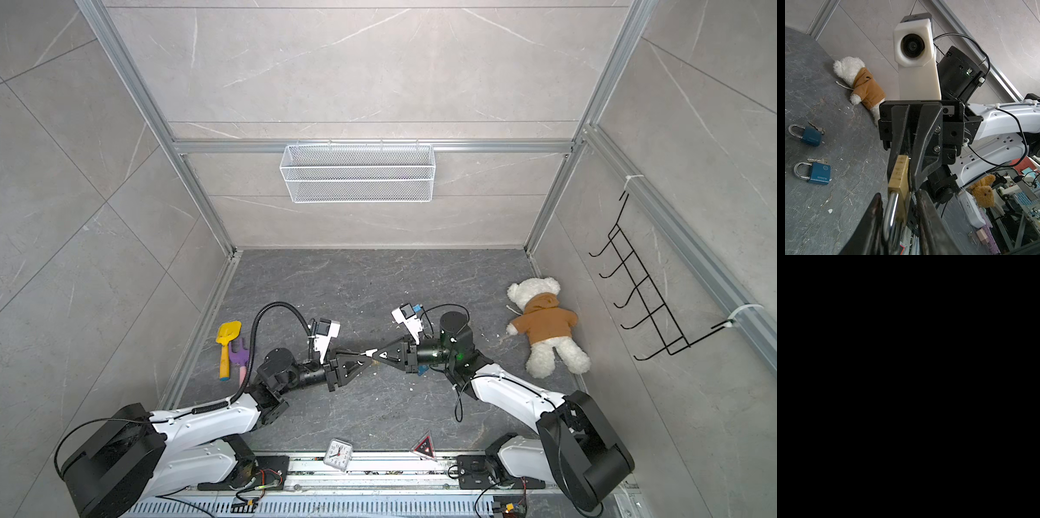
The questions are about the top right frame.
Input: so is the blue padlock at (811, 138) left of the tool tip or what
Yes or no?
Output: Yes
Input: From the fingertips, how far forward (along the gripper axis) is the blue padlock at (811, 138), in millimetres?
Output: Roughly 197 mm
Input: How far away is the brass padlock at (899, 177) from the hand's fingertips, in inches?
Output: Roughly 0.8 in
